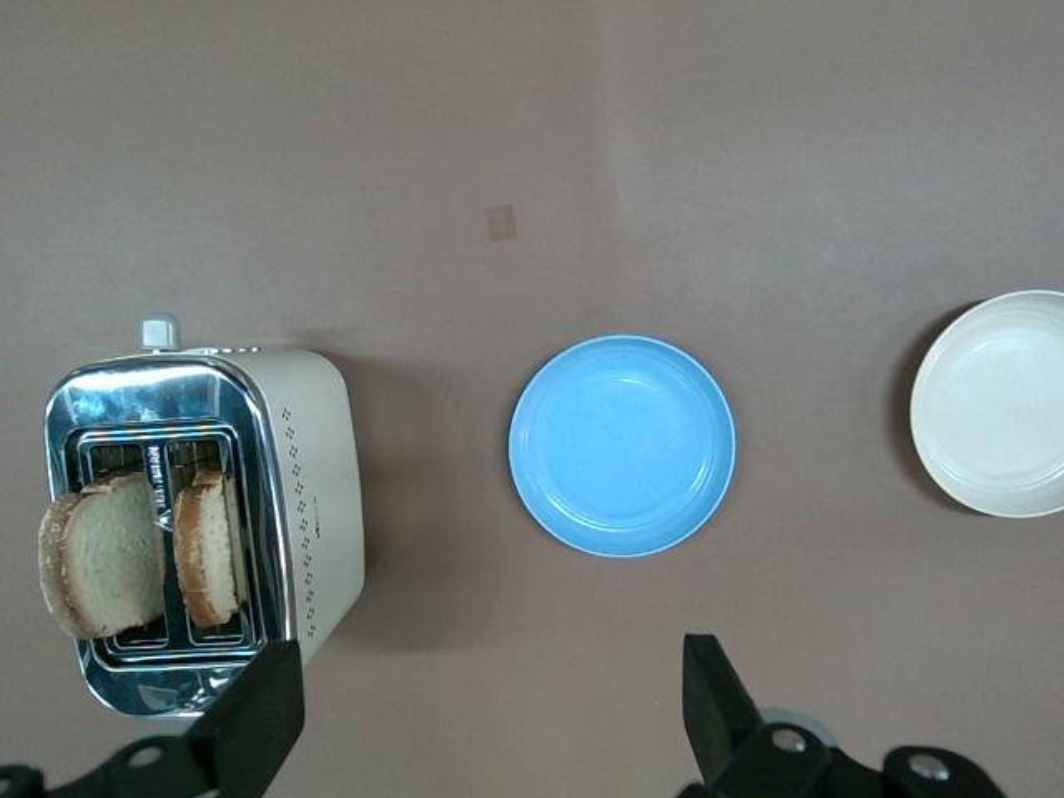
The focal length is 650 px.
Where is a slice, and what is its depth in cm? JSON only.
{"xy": [102, 557], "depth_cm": 40.5}
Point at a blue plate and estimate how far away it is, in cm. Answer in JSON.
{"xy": [622, 431], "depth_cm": 58.0}
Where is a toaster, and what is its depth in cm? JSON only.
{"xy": [260, 414], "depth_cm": 41.6}
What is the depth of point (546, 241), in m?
0.573
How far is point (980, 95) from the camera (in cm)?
54.9
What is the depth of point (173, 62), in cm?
56.5
